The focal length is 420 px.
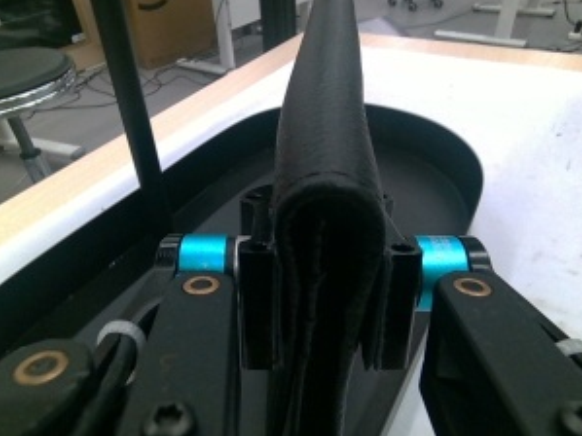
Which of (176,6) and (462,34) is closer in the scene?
(176,6)

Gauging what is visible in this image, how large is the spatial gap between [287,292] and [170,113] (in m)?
0.342

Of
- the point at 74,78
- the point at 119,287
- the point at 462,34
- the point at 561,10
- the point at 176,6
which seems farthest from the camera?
the point at 561,10

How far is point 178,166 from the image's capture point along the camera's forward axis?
23.9 cm

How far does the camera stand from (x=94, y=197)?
29.0cm

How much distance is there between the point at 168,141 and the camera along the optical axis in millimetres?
336

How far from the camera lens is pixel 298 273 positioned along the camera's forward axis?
80 millimetres

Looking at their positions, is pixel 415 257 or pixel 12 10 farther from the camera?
pixel 12 10

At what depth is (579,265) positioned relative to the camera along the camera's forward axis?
0.676 feet

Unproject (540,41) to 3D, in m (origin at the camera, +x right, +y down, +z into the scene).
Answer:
(1.346, -0.953, 2.314)

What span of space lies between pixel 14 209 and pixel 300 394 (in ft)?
0.934

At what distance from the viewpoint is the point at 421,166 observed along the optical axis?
27.2cm

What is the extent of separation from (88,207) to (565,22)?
10.205 ft

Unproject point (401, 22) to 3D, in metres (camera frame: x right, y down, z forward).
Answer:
(0.711, -1.257, 2.728)

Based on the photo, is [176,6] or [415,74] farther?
[176,6]

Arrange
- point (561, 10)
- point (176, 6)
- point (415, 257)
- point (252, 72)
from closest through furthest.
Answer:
point (415, 257) → point (252, 72) → point (176, 6) → point (561, 10)

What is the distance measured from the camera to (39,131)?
1.787m

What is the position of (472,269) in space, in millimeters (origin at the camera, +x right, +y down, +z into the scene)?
(37, 11, 88)

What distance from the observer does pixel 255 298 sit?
0.083m

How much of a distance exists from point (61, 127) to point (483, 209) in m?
1.969

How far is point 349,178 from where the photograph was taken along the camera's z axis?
0.074 metres

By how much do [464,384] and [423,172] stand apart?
216 millimetres

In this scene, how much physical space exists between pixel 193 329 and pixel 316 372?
3.6 centimetres
